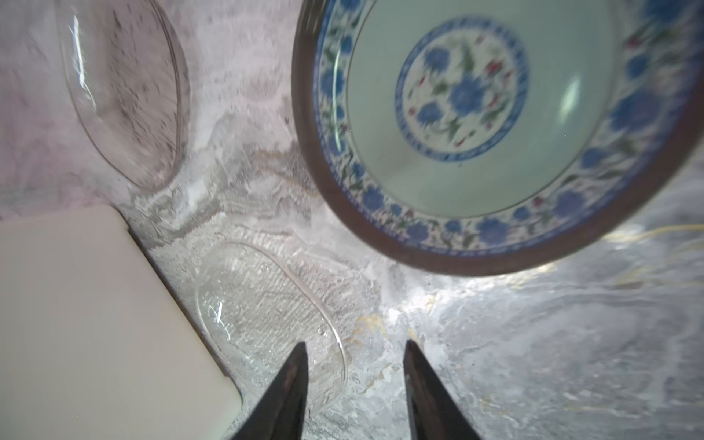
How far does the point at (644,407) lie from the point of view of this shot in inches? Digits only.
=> 4.6
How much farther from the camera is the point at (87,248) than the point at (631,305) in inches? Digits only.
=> 5.3
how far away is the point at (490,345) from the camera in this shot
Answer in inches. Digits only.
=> 5.6
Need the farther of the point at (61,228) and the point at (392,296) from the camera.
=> point at (61,228)
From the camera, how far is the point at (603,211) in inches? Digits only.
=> 3.6
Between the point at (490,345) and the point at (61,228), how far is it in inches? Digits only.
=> 15.2
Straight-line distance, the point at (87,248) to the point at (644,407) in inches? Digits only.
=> 16.7
